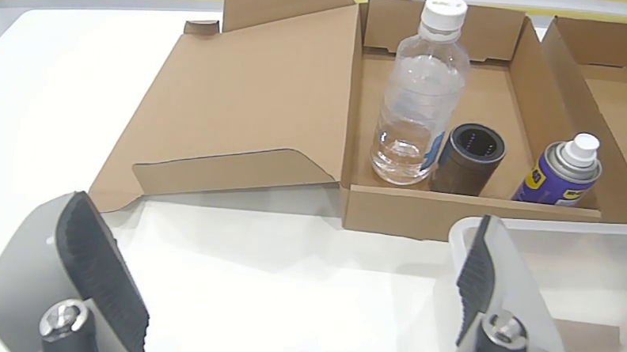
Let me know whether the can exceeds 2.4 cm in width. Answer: yes
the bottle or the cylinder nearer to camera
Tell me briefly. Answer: That would be the bottle.
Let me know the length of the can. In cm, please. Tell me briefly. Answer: Approximately 6.4 cm.
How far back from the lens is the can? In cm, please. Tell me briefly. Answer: It's about 28.8 cm away.
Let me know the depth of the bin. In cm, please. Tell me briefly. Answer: It's about 25.7 cm away.
